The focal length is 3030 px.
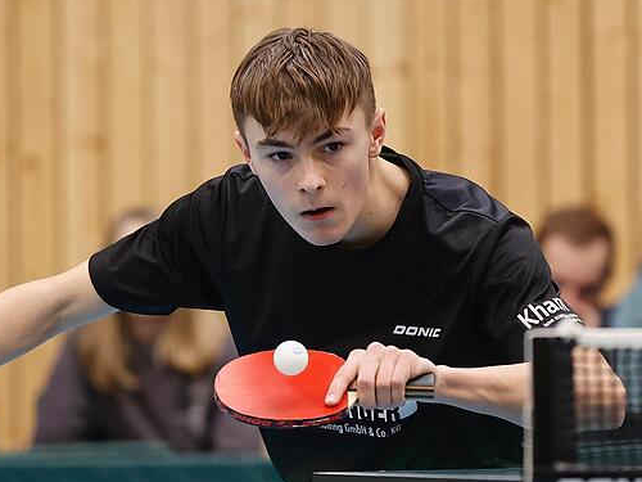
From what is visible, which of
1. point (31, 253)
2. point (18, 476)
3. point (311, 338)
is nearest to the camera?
point (311, 338)

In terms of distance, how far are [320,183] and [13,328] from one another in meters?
0.98

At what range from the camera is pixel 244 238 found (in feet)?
21.2

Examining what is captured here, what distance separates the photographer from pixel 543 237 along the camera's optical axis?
39.4 ft

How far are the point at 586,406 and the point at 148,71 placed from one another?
946 centimetres

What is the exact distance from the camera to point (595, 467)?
451cm

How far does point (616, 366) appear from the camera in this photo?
17.8ft

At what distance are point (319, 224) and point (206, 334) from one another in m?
5.77

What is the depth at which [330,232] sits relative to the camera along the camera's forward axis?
5.84m

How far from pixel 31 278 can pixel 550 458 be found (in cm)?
960

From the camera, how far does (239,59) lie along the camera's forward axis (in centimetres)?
1402

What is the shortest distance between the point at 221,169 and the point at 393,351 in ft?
29.0

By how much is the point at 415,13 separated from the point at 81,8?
156 centimetres

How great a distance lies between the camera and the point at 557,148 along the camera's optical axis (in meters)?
14.2

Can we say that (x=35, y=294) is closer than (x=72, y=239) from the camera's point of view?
Yes

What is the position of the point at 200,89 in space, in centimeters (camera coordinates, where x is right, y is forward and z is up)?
(-56, 1401, 70)

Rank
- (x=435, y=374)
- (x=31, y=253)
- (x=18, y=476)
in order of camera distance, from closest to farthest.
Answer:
(x=435, y=374) → (x=18, y=476) → (x=31, y=253)

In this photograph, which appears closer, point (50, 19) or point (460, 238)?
point (460, 238)

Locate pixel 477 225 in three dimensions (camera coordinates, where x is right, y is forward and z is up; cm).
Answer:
(31, 607, 3)

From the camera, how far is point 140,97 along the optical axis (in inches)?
553

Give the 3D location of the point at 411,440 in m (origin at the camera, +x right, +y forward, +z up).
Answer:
(0.19, 6.33, -0.42)

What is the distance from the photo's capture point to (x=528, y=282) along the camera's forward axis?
5.80m

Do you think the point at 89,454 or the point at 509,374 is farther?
the point at 89,454
